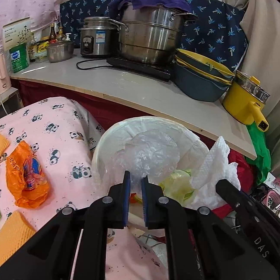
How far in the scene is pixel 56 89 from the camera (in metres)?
0.416

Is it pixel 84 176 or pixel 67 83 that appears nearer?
pixel 84 176

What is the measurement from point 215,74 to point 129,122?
11.69 inches

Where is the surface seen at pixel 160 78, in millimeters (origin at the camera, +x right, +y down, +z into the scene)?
(81, -238, 477)

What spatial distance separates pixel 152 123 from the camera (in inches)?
12.87

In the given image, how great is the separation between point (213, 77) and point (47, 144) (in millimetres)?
476

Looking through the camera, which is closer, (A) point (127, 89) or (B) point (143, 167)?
(B) point (143, 167)

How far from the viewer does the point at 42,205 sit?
15.3 centimetres

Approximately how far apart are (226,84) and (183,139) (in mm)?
257

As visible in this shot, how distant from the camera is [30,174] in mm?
180

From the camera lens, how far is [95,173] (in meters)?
0.201

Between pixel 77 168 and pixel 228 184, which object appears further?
pixel 77 168

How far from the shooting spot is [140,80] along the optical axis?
1.467ft

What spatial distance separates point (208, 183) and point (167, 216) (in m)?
0.106

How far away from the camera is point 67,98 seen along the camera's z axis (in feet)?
1.211

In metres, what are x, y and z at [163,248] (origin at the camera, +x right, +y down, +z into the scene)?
(0.165, 0.729, 0.661)

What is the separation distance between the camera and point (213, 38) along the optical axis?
0.479 m
